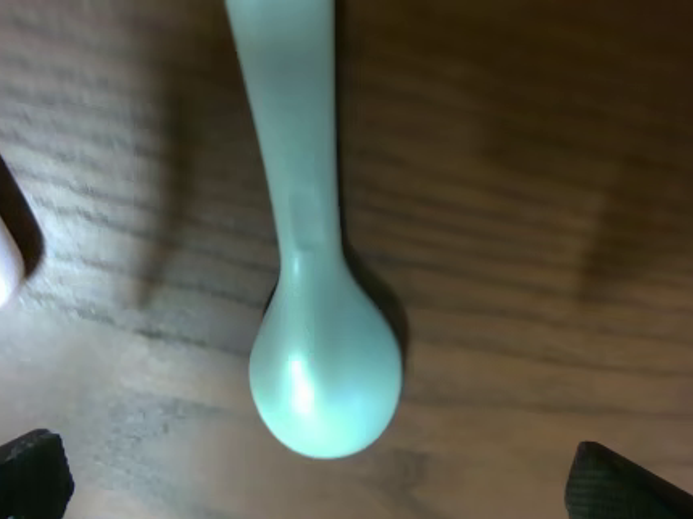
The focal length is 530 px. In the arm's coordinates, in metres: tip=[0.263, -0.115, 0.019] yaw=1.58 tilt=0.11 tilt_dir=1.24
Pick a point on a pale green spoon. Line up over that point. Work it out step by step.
Pale green spoon: at (326, 352)
Spot straight below the gripper: (297, 393)
Error right in the picture ≈ 0.006 m
Error up in the picture ≈ 0.011 m
Picture right, in the arm's axes = (cos(yaw), sin(yaw)) = (cos(1.58), sin(1.58)) = (-0.009, 1.000)
Picture up, in the arm's axes = (-sin(yaw), cos(yaw)) = (-1.000, -0.009)
Move = error right × picture right + error up × picture up = 0.006 × (-0.009, 1.000) + 0.011 × (-1.000, -0.009) = (-0.011, 0.006) m
Goal = tip + move = (0.263, -0.115) + (-0.011, 0.006) = (0.252, -0.109) m
Length of the move = √((-0.011)² + 0.006²) = 0.013 m
Already lined up (within 0.02 m)? 0.013 < 0.02, so yes
